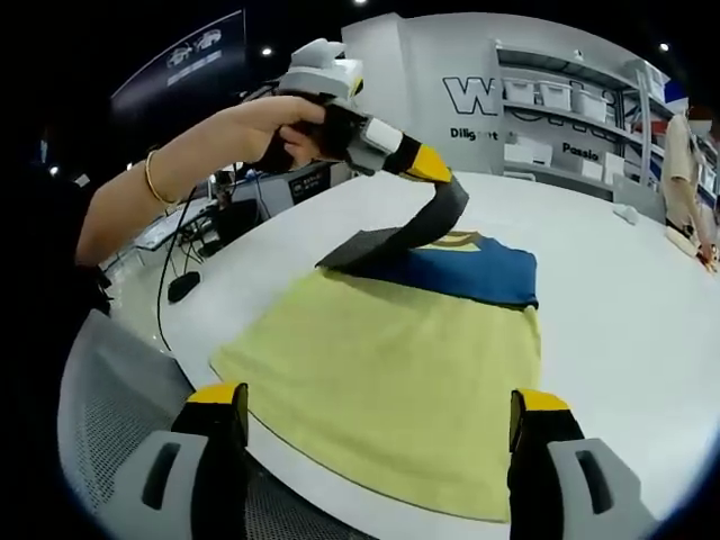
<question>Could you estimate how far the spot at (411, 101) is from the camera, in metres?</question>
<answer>1.958</answer>
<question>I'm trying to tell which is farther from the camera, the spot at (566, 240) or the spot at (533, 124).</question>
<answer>spot at (533, 124)</answer>
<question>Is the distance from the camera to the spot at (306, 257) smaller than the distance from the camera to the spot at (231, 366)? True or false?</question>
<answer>false</answer>
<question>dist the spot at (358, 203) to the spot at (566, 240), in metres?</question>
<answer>0.578</answer>
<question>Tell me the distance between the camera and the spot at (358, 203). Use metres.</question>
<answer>0.694</answer>
